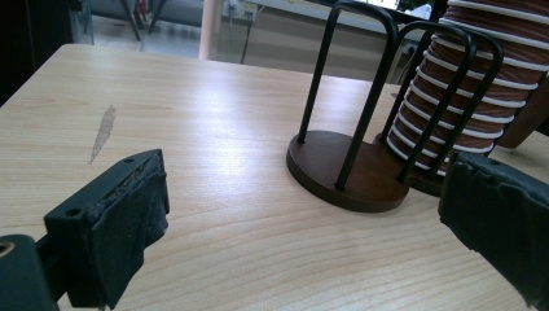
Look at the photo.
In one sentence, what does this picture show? It shows a robot gripper's view of a pale wooden table with a dark round-based rack of black rods and a brown-and-white striped stack.
Report the depth value at the holder near x=350, y=165. A rough figure will do. Reply in plain English. Relative to the camera, the holder near x=350, y=165 sits at a depth of 8 inches.
For my depth test, please say which of point x=301, y=39 and point x=343, y=106 is the farther object. Reply in plain English. Seen from the camera, of point x=301, y=39 and point x=343, y=106 the further one is point x=301, y=39.
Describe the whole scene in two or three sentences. A light wood-grain tabletop holds a dark round base with black looped rods, next to a tall stack of brown and white layers. Two dark gripper fingers reach in from the left and right edges. Part of a room with a pale wall is visible beyond the table.
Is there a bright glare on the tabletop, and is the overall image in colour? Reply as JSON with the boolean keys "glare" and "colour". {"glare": true, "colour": true}
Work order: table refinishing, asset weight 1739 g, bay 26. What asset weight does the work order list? The work order lists an asset weight of 1739 g.
